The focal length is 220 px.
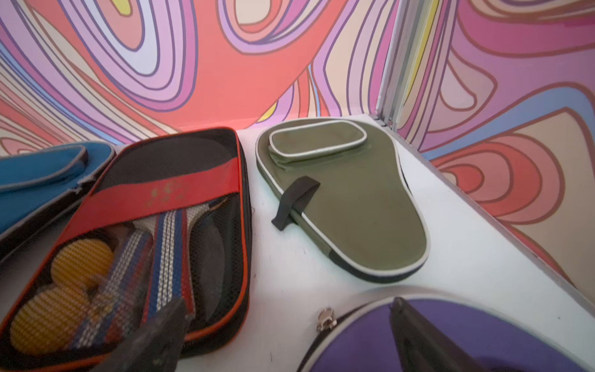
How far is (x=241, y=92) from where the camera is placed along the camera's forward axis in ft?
1.36

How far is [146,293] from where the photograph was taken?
0.16 m

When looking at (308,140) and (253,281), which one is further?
(308,140)

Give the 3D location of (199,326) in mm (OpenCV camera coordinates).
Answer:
(-67, 90, 144)

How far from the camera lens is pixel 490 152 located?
29.7 cm

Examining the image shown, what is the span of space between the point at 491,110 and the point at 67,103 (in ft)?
2.17

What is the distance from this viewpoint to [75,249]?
0.588 feet

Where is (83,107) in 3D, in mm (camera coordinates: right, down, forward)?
(-390, -133, 370)

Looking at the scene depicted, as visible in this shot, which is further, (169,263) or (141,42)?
(141,42)

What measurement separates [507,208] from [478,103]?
5.23 inches

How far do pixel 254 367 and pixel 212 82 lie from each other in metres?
0.41

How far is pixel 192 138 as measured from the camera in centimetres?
32.6

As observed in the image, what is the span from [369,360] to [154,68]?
0.47 meters

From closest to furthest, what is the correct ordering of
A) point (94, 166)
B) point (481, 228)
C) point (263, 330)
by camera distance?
point (263, 330) < point (481, 228) < point (94, 166)

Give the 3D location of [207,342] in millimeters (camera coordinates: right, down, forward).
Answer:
(-62, 100, 144)

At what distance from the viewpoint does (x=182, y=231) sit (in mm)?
197

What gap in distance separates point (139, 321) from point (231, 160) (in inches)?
6.95

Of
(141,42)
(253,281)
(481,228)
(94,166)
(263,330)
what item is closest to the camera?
(263,330)

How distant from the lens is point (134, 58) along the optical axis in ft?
1.15

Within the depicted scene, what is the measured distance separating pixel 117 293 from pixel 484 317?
10.74 inches

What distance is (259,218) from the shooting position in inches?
9.99

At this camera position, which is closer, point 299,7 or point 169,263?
point 169,263

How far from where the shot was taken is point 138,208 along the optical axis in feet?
0.71
